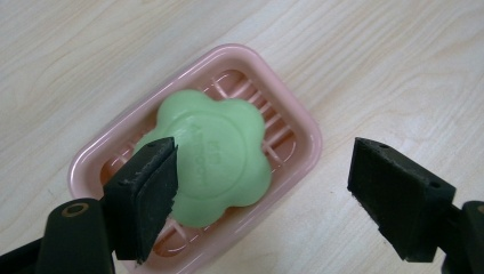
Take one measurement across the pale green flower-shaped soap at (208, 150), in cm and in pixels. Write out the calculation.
Physical size ≈ 6.0 cm
Endpoints: (175, 92), (239, 205)
Apparent size = √((239 - 175)² + (205 - 92)²) = 130 px
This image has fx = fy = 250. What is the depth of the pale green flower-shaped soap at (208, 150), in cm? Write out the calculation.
Depth = focal length · physical size / apparent size = 250 · 6.0 / 130 = 11.5 cm
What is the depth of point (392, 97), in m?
0.172
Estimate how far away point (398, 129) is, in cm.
17.0
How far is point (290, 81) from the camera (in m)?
0.169
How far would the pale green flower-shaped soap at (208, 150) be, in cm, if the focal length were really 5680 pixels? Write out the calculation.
Depth = focal length · physical size / apparent size = 5680 · 6.0 / 130 = 262.2 cm
